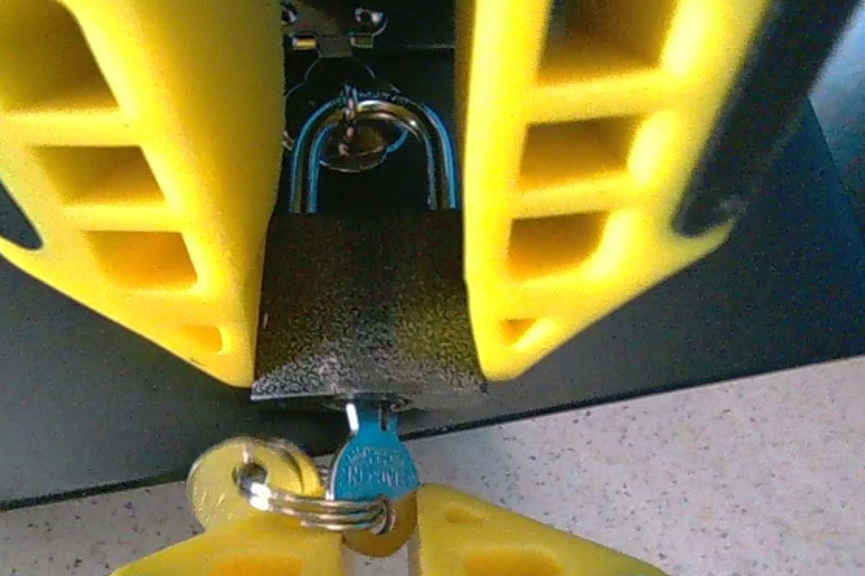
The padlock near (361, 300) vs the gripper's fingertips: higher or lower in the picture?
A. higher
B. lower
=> A
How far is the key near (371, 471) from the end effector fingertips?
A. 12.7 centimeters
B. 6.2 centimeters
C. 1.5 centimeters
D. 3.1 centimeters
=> C
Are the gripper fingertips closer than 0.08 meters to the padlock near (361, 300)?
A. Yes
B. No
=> A
